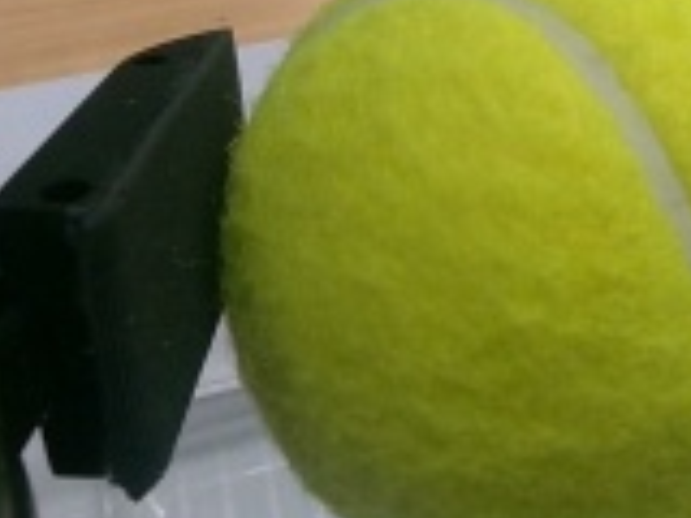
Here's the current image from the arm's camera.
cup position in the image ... not in the image
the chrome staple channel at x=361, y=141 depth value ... no chrome staple channel in view
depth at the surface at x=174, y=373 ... 95 mm
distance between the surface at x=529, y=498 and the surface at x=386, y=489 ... 14 mm
